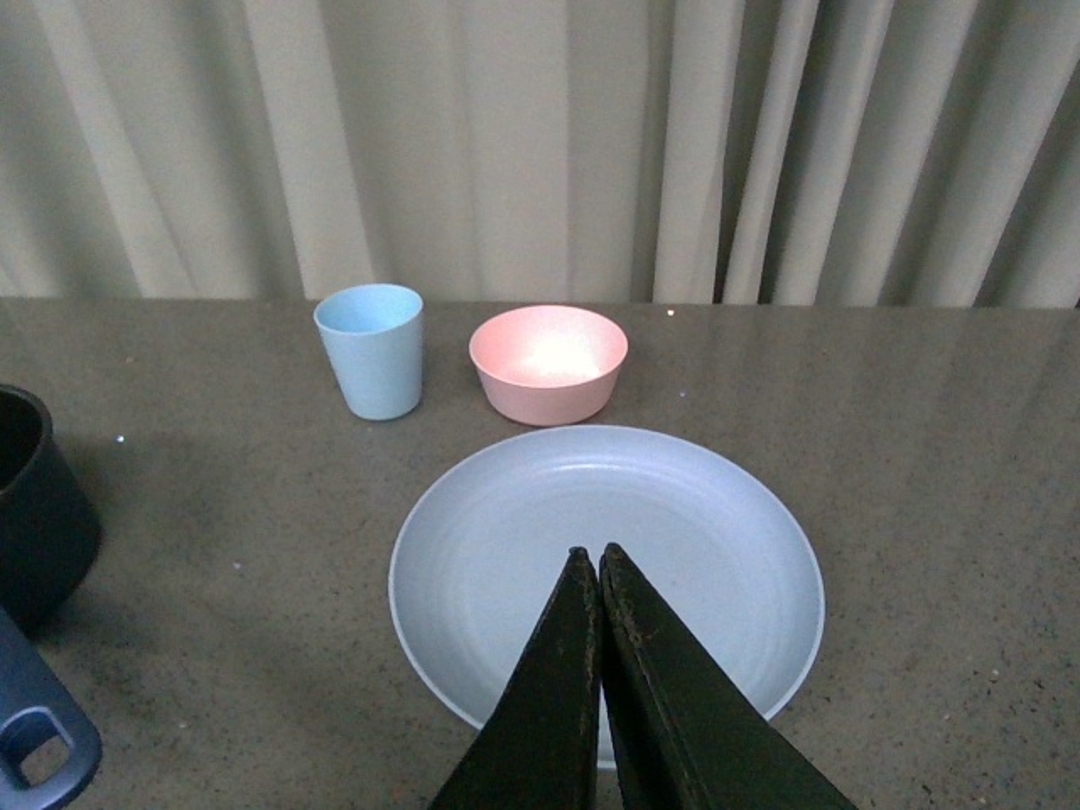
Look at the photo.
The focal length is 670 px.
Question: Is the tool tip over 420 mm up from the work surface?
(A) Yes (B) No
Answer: B

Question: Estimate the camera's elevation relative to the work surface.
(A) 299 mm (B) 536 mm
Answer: A

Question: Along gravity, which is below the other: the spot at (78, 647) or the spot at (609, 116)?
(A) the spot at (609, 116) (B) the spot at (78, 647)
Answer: B

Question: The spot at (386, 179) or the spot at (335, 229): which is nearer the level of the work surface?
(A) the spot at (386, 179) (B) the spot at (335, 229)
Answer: B

